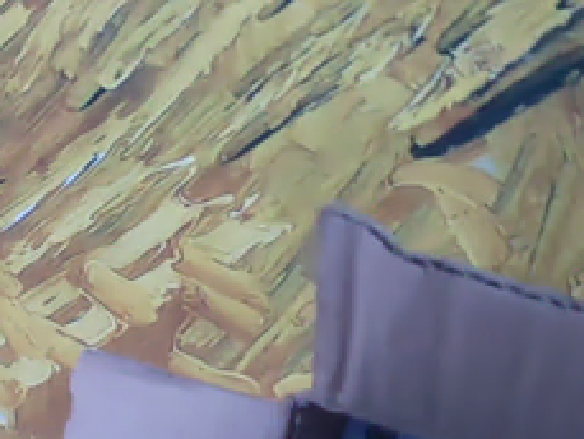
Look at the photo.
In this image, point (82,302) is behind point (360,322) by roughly 187 millimetres.
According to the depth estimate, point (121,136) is 406 millimetres from the camera.
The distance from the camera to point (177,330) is 397 millimetres.
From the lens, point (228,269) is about 394 millimetres away.
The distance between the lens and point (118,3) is 410 millimetres.
